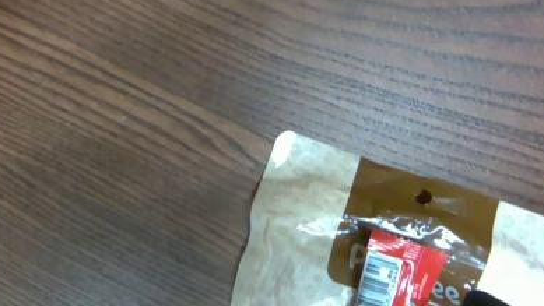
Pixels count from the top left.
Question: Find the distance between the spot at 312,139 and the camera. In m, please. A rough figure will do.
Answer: It's roughly 0.24 meters from the lens.

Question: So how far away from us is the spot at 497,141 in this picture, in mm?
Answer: I'd estimate 250 millimeters.

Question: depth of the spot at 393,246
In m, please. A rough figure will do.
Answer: Roughly 0.21 meters.

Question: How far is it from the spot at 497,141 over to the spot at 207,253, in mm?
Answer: Roughly 160 millimeters.

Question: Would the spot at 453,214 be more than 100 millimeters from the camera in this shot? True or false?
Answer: True.

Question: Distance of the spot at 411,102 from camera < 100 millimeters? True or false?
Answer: False.

